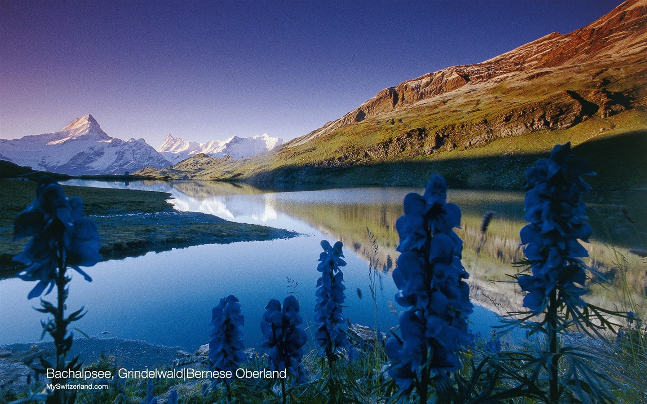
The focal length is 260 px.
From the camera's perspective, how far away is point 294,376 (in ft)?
10.4

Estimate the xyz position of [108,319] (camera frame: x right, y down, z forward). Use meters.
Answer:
(-8.93, 4.91, 10.88)

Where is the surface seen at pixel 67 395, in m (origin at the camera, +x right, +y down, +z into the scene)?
(-1.73, 1.31, 1.77)

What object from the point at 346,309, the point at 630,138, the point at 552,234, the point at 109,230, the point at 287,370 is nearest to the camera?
the point at 552,234

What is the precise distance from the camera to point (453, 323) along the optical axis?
5.56 feet

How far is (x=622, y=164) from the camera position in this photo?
180 ft

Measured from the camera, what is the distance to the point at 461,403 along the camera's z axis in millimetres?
1468

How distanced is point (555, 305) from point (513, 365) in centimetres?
208

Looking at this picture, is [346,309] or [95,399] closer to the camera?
[95,399]

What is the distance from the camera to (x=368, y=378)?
3.55m

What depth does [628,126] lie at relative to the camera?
71.7 metres

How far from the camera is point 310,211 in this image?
41.8 meters

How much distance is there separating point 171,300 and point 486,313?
13678mm

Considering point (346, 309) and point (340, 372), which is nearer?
point (340, 372)

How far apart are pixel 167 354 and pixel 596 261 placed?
21056mm

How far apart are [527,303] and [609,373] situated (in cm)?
312

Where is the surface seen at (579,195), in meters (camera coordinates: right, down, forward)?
(2.08, -0.06, 2.13)

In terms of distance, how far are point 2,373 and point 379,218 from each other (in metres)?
29.8

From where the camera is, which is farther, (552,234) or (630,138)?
(630,138)

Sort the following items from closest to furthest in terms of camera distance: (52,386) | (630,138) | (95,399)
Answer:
(52,386)
(95,399)
(630,138)

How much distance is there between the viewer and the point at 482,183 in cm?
7838

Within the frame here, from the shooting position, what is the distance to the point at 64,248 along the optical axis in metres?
1.70

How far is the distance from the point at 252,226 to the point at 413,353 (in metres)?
29.8
